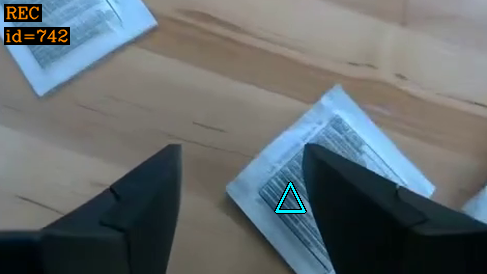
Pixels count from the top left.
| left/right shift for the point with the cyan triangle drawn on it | right by 15 mm |
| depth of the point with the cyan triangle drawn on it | 111 mm |
